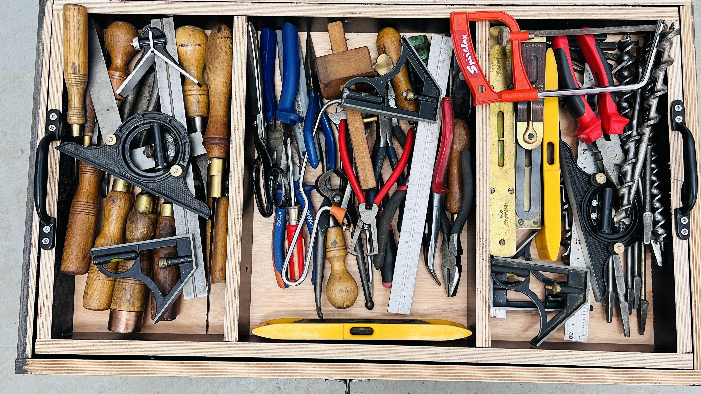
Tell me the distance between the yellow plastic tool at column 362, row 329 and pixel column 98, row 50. 0.421 m.
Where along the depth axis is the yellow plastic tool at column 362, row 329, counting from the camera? 0.488 m.
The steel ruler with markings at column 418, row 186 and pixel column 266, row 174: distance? 0.167 m.
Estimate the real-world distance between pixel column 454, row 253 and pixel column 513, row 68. 0.209 m.
